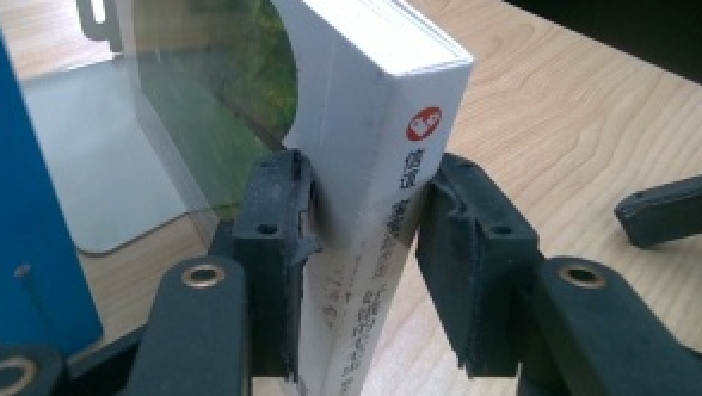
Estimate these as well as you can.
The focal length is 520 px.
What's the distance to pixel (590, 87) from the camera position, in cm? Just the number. 34
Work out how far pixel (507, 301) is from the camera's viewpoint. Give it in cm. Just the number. 8
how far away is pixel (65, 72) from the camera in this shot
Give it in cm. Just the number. 27
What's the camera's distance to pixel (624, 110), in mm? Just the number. 324
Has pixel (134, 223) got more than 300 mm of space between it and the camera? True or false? False
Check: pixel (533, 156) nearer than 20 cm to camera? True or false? False
